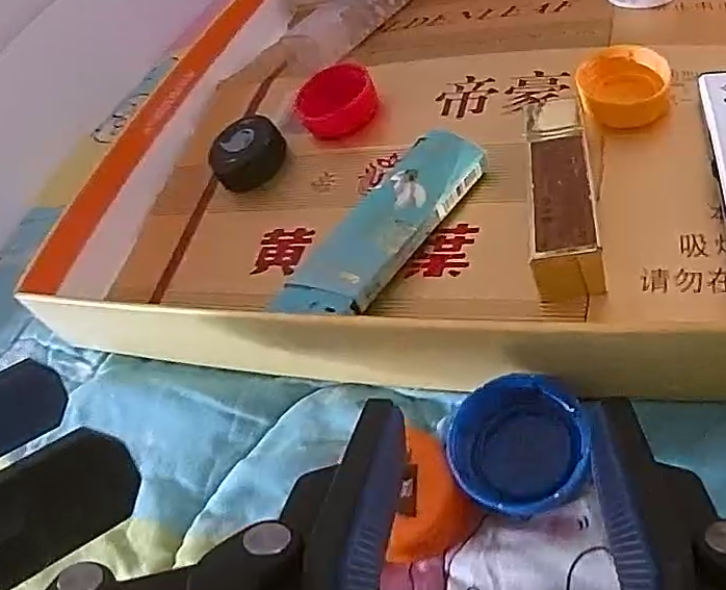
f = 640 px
If I'm looking through this camera, how far away is the surface at (301, 445), in inches? A rough figure will do. Spell it out.
Answer:
seven inches
How far is it from the orange cap @ (420, 507) over to the blue cap @ (517, 454), in inches? A rough figure will do. Spell it out.
Answer:
one inch
Does the surface at (100, 35) appear closer to the camera than the blue cap @ (517, 454) in this picture? (yes/no)
Answer:
no
The orange cap @ (420, 507) — depth, in inches? A rough figure will do. Spell it out.
Answer:
five inches
Need depth of the surface at (658, 330) from the camera. In inches, please. A rough figure will do. Spell it out.
Answer:
four inches
